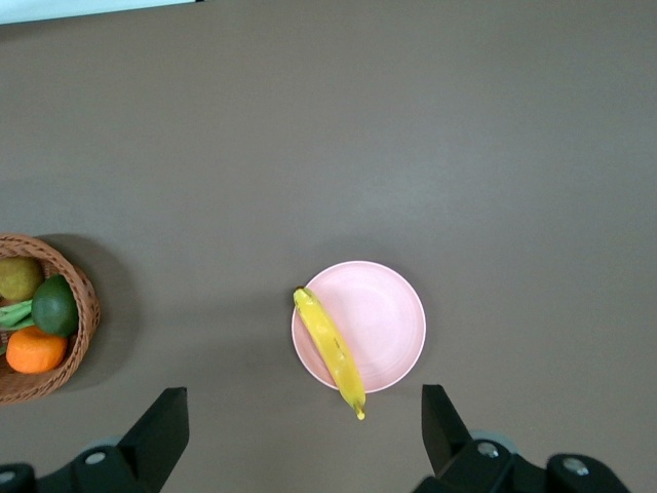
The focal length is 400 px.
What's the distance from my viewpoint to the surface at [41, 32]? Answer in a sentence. I'd estimate 61.7 cm.
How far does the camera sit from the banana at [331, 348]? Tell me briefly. About 56.2 cm.
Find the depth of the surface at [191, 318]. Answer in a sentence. Its depth is about 62.0 cm.
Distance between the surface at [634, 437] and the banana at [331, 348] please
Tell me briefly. Just about 48.0 cm.
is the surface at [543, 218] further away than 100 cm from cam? nope
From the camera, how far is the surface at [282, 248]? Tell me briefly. 60.9 cm.
